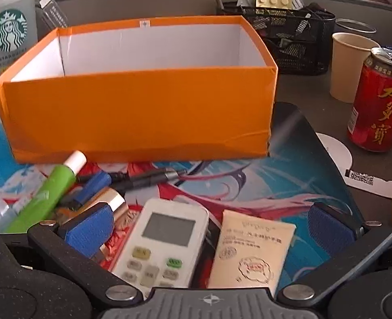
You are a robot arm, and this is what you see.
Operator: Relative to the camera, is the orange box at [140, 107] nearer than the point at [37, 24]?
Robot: yep
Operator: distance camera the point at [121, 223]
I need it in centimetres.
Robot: about 23.9 centimetres
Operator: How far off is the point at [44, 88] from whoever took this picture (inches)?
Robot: about 9.7 inches
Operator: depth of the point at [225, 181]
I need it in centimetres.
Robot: about 29.0 centimetres
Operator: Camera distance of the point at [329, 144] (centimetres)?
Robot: about 33.1 centimetres
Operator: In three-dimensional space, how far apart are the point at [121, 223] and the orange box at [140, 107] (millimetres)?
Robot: about 101 millimetres
